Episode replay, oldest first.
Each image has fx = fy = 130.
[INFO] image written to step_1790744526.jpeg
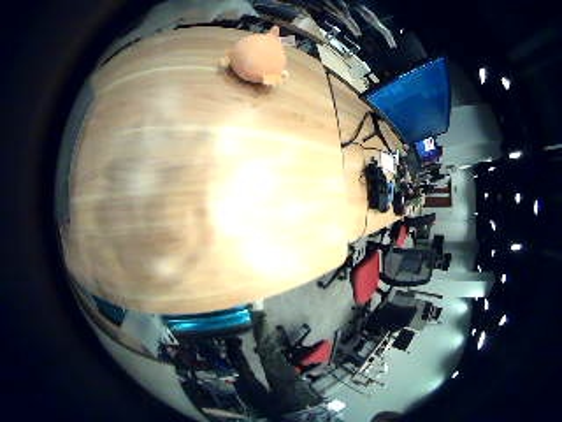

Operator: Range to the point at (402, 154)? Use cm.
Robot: 104.8 cm
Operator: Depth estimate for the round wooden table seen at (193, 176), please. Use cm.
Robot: 17.1 cm
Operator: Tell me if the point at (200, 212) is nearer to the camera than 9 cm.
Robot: No
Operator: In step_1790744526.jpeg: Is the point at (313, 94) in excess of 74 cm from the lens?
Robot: No
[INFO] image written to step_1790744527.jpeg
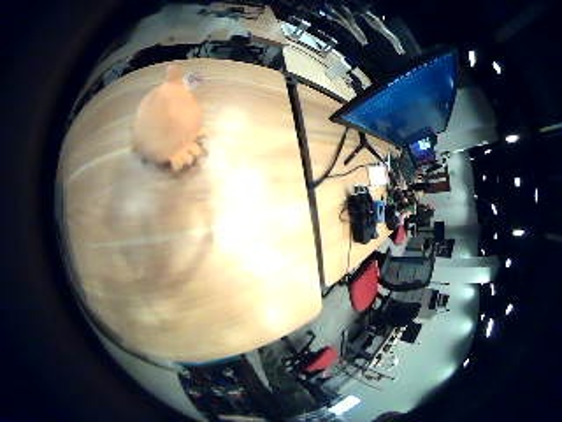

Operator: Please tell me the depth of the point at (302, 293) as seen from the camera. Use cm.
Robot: 27.3 cm
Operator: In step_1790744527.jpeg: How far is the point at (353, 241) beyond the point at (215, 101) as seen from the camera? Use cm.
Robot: 25.4 cm
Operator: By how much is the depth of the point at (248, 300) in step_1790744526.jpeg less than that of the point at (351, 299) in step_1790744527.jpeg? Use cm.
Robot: 61.3 cm
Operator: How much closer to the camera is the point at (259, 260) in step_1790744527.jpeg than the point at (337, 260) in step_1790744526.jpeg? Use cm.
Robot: 9.4 cm
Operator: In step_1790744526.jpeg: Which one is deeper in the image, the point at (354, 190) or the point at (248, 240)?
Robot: The point at (354, 190)
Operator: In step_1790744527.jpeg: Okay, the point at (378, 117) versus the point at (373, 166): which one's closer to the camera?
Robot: The point at (378, 117)
